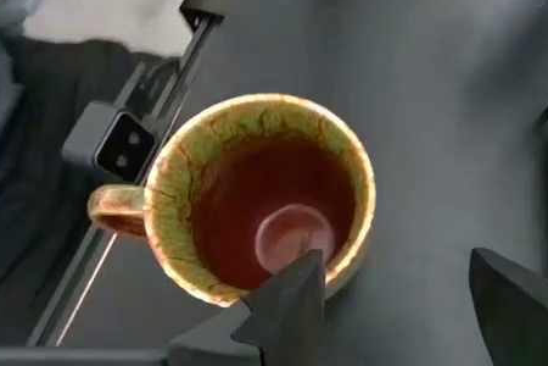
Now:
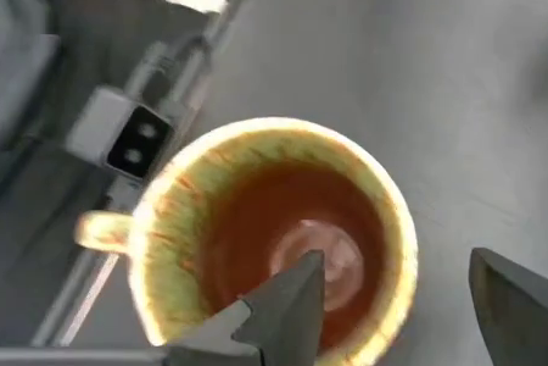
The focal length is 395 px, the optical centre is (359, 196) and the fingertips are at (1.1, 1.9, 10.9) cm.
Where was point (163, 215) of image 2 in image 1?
[166, 176]
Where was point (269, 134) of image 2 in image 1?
[253, 105]
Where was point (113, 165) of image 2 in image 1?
[102, 166]
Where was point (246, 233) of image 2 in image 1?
[229, 210]
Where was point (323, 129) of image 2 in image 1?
[298, 99]
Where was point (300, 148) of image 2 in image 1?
[277, 117]
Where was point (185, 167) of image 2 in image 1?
[183, 135]
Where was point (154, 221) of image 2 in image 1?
[159, 180]
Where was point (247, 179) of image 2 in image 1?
[232, 151]
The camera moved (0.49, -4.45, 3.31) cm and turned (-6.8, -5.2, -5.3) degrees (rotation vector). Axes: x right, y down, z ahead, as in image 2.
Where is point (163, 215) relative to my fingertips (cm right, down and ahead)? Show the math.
Match in image 1: (166, 176)
Lens distortion: small
With the camera's turn undone = (166, 176) rotated by (6.8, 5.2, 5.3) degrees = (211, 114)
Disparity in y = 114 − 215 = -101 px
Pixels from centre = 114 − 196 = -82 px
Depth = (focal length × move down − pixels from centre × move ahead) / disparity = (395 × (-4.45) − (-82) × 3.31) / (-101) = (-1757.75 − (-271.42)) / (-101) = -1486.33 / (-101) = 14.7 cm
Right of the camera = (x − centre x) × depth / focal length = (163 − 359) × 14.7 / 395 = -7.3 cm
Down from the camera = (y − centre y) × depth / focal length = (215 − 196) × 14.7 / 395 = 0.7 cm
From the fingertips = (right, down, depth) − fingertips = (-7.3, 0.7, 14.7) − (1.1, 1.9, 10.9) = (-8.4, -1.2, 3.8) cm
Would the fingertips close on that exact spot? no
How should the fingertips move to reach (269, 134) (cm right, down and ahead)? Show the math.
Match in image 1: (253, 105)
Lens distortion: small
With the camera's turn undone = (253, 105) rotated by (6.8, 5.2, 5.3) degrees = (299, 48)
Disparity in y = 48 − 134 = -86 px
Pixels from centre = 48 − 196 = -148 px
Depth = (focal length × move down − pixels from centre × move ahead) / disparity = (395 × (-4.45) − (-148) × 3.31) / (-86) = (-1757.75 − (-489.88)) / (-86) = -1267.87 / (-86) = 14.7 cm
Right of the camera = (x − centre x) × depth / focal length = (269 − 359) × 14.7 / 395 = -3.3 cm
Down from the camera = (y − centre y) × depth / focal length = (134 − 196) × 14.7 / 395 = -2.3 cm
From the fingertips = (right, down, depth) − fingertips = (-3.3, -2.3, 14.7) − (1.1, 1.9, 10.9) = (-4.4, -4.2, 3.8) cm
Would the fingertips close on that exact spot? no
